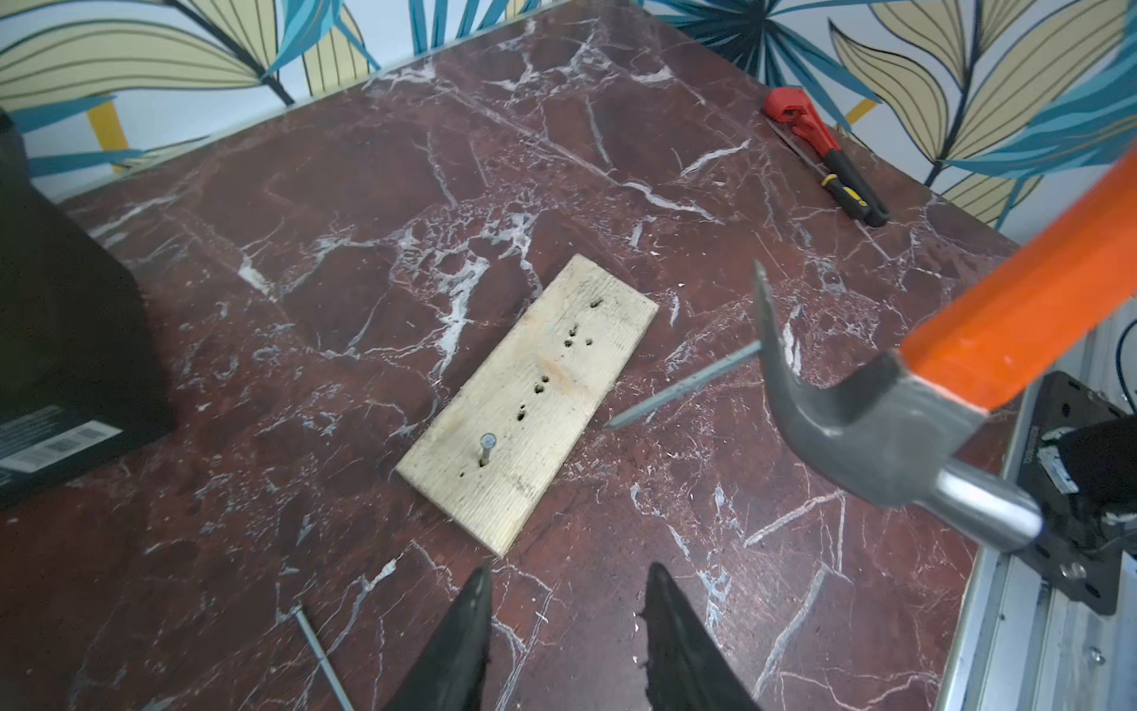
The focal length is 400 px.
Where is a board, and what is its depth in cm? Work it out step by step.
Pixel: (530, 398)
Edges: (448, 514), (606, 271)
Apparent span = √((606 − 448)² + (514 − 271)²) = 290 px
Real span ≈ 19.9 cm
Distance from the camera = focal length × real span ÷ apparent span = 400 × 19.9 ÷ 290 = 27.4 cm
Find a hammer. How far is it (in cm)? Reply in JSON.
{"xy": [878, 431], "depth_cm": 11.2}
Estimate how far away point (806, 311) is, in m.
0.385
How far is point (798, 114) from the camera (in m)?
0.517
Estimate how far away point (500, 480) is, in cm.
24.0
